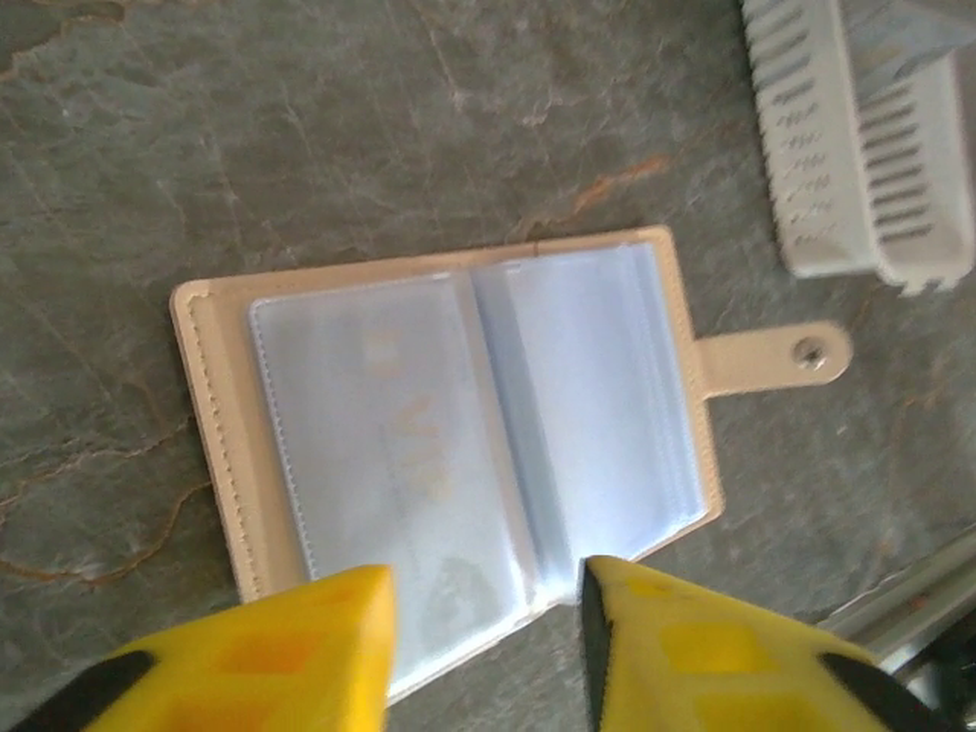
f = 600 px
The left/right gap between the gripper fingers and the open beige wallet at pixel (x=458, y=443) measures 8 mm to the left.
The along-axis distance from the fingertips to the open beige wallet at pixel (x=458, y=443) works out to 59 mm.
